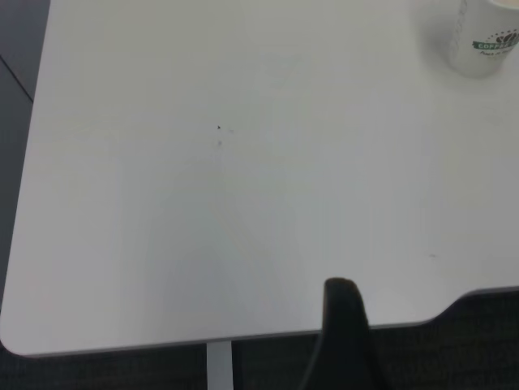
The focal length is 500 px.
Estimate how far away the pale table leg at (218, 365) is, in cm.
150.0
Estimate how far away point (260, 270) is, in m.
0.51
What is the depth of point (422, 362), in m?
1.42
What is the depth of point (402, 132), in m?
0.57
